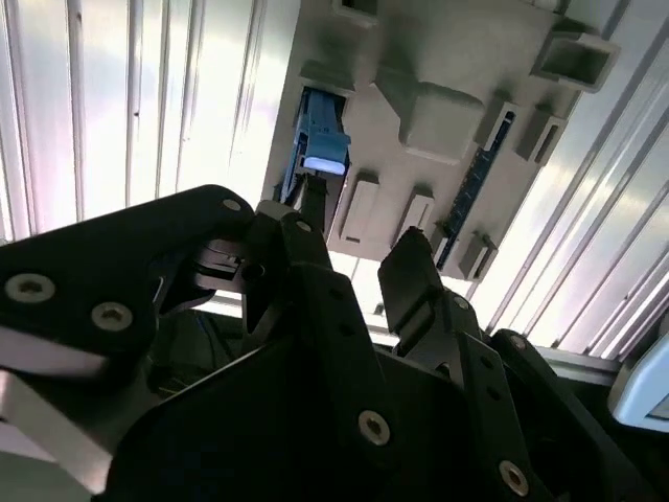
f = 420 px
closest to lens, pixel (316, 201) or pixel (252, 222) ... pixel (252, 222)
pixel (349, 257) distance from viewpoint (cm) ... 38.1
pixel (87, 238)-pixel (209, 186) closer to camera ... pixel (87, 238)
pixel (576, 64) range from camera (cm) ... 27.5
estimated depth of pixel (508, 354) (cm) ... 11.1
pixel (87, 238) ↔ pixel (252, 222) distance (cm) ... 4.1
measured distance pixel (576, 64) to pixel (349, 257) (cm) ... 22.5
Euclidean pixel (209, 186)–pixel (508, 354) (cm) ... 9.1
